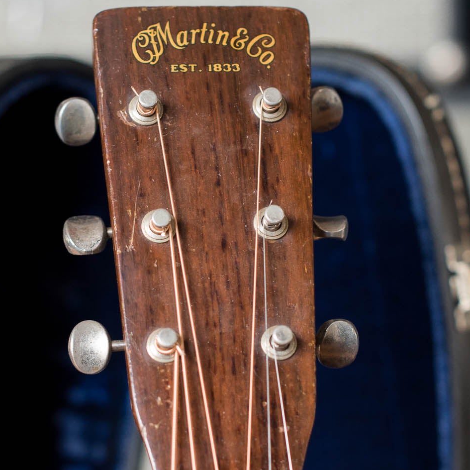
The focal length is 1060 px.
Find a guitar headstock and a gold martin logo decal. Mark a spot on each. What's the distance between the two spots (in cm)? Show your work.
Guitar headstock: pixel (208, 233), depth ≈ 31.5 cm
Gold martin logo decal: pixel (199, 35), depth ≈ 31.5 cm
Offset across the image ≈ 5.9 cm
Depth offset = 31.5 − 31.5 = 0.0 cm
Distance = √(offset across the image² + depth offset²) = √(5.9² + 0.0²) = 5.9 cm
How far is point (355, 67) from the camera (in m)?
0.391
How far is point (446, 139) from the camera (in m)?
0.387
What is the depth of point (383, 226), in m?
0.428
